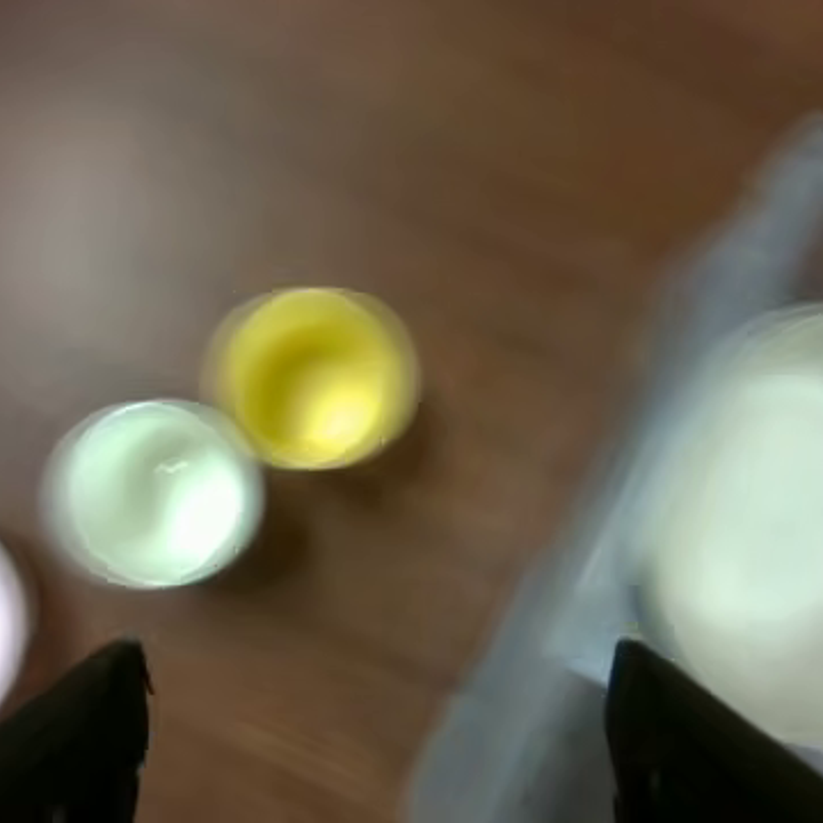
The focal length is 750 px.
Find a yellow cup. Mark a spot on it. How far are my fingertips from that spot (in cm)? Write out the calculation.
Where the fingertips would meet: at (376, 676), depth ~ 9.5 cm
Yellow cup: at (314, 376), depth ~ 39.4 cm
Forward = object depth - fingertip depth = 39.4 - 9.5 = 29.9 cm
Right of the fingertips ~ -3.6 cm
Down from the fingertips ~ -5.4 cm
Distance = sqrt(forward**2 + right**2 + down**2) = sqrt(29.9**2 + (-3.6)**2 + (-5.4)**2) = 30.6 cm
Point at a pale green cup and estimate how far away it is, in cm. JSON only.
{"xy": [156, 494], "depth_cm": 38.1}
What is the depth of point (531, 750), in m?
0.393
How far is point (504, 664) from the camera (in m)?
0.395
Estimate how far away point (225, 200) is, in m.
0.396
